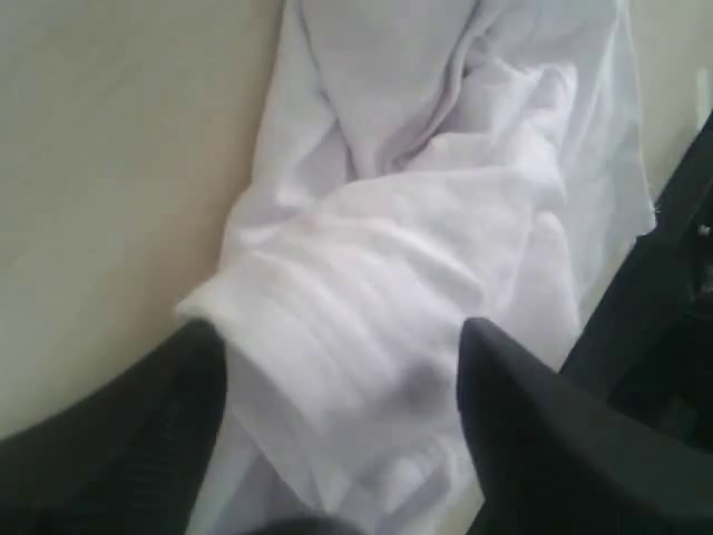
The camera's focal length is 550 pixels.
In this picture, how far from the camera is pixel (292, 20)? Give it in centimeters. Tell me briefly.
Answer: The estimated depth of pixel (292, 20) from the camera is 14.7 cm.
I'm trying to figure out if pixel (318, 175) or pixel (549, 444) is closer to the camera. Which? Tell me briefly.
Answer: Comparing pixel (318, 175) with pixel (549, 444), the nearer to the camera is pixel (549, 444).
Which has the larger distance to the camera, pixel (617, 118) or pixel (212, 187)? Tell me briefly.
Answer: Out of pixel (617, 118) and pixel (212, 187), the one further from the camera is pixel (617, 118).
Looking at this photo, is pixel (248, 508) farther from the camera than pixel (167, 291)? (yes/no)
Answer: yes
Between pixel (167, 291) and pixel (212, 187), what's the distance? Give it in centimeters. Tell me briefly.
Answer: Measured in 3D, the distance from pixel (167, 291) to pixel (212, 187) is 2.9 cm.
